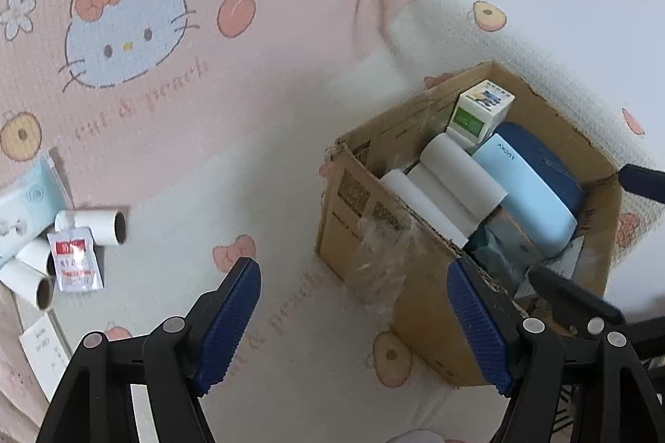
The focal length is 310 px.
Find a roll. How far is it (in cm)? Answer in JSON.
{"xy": [445, 159], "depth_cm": 32.8}
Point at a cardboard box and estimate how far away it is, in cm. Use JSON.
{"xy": [394, 139], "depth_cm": 28.2}
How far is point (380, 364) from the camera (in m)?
0.305
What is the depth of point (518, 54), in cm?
37.1
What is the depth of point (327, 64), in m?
0.528
